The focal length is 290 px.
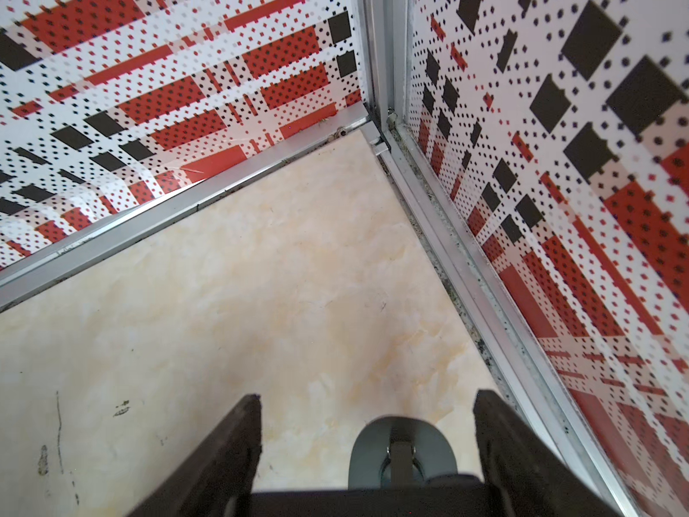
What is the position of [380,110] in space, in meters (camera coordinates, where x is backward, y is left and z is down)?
(-0.324, -0.042, -0.158)

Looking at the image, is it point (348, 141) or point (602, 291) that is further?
point (348, 141)

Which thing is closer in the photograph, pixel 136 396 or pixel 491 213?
pixel 491 213

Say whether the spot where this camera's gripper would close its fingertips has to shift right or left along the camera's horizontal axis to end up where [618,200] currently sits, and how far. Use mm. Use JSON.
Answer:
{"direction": "right", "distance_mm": 124}

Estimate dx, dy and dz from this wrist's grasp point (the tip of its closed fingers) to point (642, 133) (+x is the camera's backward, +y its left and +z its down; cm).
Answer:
(-1.0, -11.2, -9.5)

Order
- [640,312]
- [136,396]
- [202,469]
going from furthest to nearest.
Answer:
[136,396] → [640,312] → [202,469]

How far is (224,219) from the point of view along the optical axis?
305mm

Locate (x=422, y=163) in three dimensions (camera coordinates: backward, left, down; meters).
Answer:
(-0.329, -0.093, -0.105)

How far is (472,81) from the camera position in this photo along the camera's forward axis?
0.19 m

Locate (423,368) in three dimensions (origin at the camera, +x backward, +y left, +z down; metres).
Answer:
(-0.237, -0.066, 0.084)

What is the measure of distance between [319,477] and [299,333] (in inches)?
4.12

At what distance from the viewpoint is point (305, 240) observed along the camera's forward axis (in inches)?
11.14

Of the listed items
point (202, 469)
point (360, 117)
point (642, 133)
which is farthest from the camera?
point (360, 117)

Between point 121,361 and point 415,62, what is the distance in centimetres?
37.7

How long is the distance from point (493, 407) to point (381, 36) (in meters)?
0.28

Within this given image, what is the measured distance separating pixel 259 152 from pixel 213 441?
0.31m

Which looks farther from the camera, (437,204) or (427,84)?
(437,204)

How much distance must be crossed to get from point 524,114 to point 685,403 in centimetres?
17.0

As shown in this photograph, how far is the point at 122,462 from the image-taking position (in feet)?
0.87

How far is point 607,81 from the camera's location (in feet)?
0.36

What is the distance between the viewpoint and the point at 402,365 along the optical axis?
241 mm

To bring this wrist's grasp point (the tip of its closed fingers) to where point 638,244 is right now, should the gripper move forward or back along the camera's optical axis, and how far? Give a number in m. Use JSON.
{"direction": "forward", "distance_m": 0.032}

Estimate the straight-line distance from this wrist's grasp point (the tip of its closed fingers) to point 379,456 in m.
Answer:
0.15

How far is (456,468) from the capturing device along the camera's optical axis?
208mm

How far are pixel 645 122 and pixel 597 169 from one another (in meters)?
0.03

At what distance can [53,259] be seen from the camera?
0.35m

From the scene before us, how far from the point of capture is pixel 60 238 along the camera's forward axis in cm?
35.7
